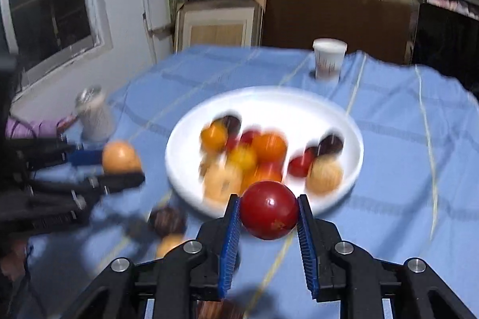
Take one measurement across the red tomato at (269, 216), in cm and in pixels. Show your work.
Actual size: about 2.9 cm
Opposite edges: (269, 180), (269, 240)
Size in the image = 240 - 180 = 60 px
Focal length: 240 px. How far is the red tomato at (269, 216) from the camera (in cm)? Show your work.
Distance from the camera = focal length * actual size / size in the image = 240 * 2.9 / 60 = 11.6 cm
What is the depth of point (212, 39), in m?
1.421
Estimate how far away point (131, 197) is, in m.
0.274
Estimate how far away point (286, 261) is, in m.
0.215
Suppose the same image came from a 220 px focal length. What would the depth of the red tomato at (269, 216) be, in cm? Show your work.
Distance from the camera = focal length * actual size / size in the image = 220 * 2.9 / 60 = 10.6 cm
